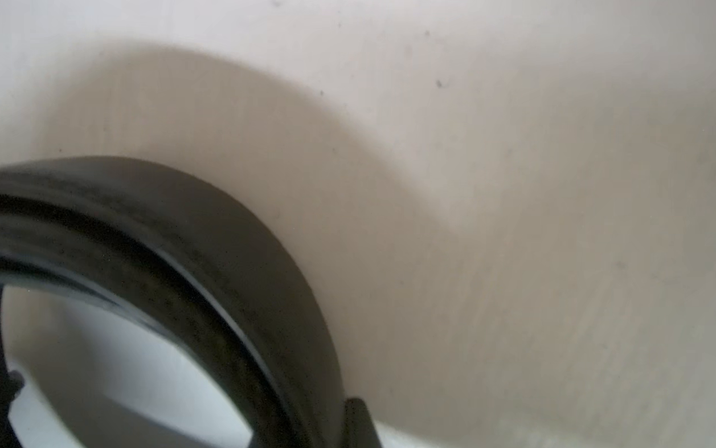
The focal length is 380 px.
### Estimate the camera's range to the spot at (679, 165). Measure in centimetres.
The spot at (679, 165) sits about 8.6 centimetres away.

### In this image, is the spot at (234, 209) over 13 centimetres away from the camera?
no

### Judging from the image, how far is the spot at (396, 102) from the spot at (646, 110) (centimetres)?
approx 4.9 centimetres

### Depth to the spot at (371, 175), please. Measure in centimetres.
9.1 centimetres, roughly.

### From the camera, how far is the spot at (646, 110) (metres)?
Around 0.084 metres.

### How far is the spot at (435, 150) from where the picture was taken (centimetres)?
8.8 centimetres.

